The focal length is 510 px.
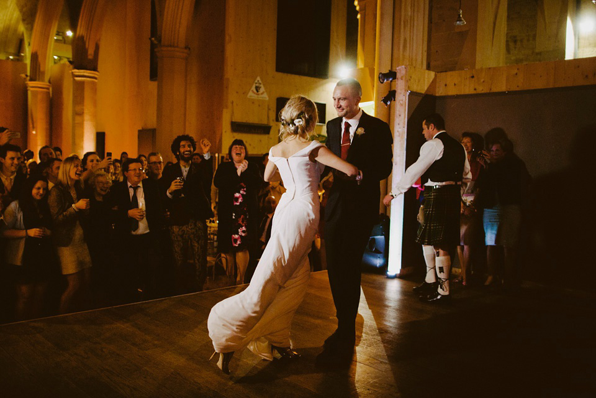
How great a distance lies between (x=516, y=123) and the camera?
18.7 ft

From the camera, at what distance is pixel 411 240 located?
19.8 feet

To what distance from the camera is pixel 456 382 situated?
9.99 feet

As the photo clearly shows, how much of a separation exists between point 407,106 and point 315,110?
9.19 ft

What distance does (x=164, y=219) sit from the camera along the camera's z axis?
5047 millimetres

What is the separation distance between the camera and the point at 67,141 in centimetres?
1803

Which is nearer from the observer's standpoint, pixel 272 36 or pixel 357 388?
pixel 357 388

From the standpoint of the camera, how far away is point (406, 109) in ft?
19.0

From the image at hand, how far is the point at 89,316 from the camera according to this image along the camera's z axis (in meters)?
4.14

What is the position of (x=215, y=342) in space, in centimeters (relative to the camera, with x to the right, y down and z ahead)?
(-50, 87, 306)

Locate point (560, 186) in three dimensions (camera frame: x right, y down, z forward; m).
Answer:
(2.82, -0.14, 5.41)

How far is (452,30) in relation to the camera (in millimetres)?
6199

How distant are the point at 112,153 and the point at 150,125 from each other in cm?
301

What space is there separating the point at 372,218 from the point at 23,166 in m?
5.43

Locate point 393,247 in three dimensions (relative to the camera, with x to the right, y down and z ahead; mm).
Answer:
(1111, 557, 5852)

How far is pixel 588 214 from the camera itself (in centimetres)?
522

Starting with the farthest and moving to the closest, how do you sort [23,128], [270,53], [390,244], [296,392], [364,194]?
1. [23,128]
2. [270,53]
3. [390,244]
4. [364,194]
5. [296,392]

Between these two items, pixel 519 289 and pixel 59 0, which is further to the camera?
pixel 59 0

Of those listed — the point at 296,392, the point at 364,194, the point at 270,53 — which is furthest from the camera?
the point at 270,53

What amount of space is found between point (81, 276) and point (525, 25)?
13497 mm

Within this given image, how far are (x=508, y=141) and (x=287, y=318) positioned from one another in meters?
3.73

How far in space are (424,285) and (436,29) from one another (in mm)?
3285
